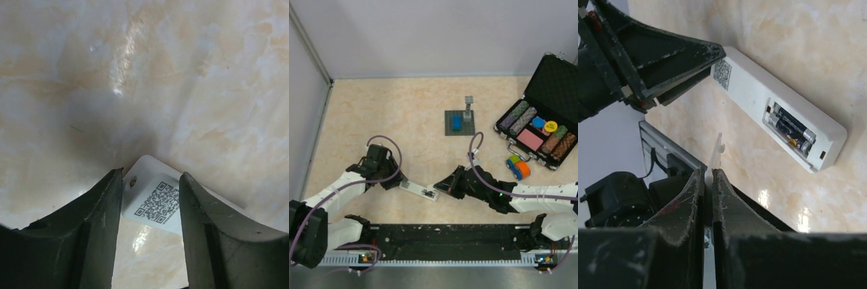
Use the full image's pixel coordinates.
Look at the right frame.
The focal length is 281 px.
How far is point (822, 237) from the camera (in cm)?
3.4
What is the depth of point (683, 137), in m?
0.458
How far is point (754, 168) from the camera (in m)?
0.293
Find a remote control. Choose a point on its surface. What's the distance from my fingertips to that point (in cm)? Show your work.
Where the fingertips would meet: pixel (710, 174), depth ≈ 14.9 cm
Remote control: pixel (748, 88), depth ≈ 23.6 cm
Ahead = object depth - fingertip depth = 23.6 - 14.9 = 8.7 cm
Right of the fingertips ≈ 2.9 cm
Down from the fingertips ≈ -6.0 cm
Total distance = √(ahead² + right² + down²) = √(8.7² + 2.9² + (-6.0)²) = 11.0 cm
